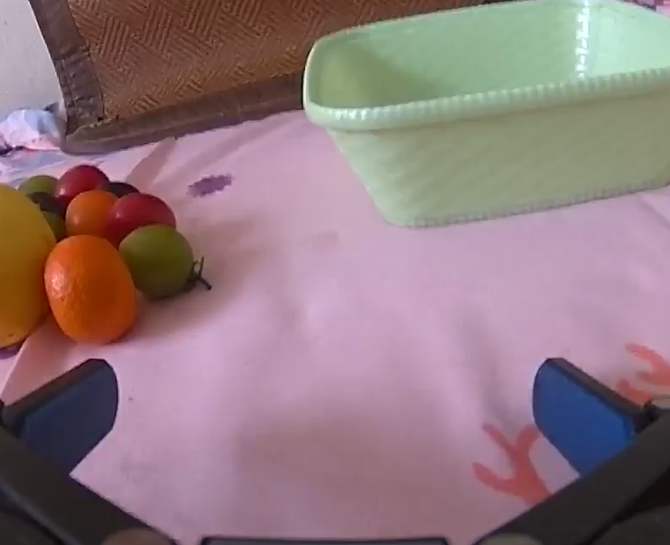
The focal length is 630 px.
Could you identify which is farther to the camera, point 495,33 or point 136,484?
point 495,33

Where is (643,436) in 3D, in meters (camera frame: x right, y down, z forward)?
(0.043, 0.024, 0.080)

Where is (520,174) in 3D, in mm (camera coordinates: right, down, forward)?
(66, -34, 219)

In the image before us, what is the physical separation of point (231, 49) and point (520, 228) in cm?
33.1

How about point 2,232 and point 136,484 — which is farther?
point 2,232

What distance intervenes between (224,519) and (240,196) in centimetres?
18.3

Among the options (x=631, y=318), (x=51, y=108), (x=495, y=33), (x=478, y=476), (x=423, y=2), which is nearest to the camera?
(x=478, y=476)

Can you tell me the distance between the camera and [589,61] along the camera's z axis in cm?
32.4

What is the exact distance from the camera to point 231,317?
0.217 metres

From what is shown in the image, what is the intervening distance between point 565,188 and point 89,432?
0.183 metres

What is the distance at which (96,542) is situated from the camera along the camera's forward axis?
0.059m

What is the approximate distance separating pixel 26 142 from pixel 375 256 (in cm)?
38.2

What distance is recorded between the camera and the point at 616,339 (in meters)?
0.170

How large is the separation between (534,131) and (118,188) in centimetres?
19.1

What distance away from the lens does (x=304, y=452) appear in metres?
0.161

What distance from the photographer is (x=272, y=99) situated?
16.64 inches

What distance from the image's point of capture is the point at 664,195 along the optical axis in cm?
22.3

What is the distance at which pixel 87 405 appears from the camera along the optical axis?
11.8 centimetres

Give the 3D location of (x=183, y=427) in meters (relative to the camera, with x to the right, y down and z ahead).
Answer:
(-0.043, 0.045, 0.175)

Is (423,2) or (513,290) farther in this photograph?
(423,2)

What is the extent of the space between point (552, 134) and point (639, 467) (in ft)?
0.512

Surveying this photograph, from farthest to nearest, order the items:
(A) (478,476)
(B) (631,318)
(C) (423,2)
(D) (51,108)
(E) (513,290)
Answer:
(D) (51,108)
(C) (423,2)
(E) (513,290)
(B) (631,318)
(A) (478,476)

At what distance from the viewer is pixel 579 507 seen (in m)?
0.066
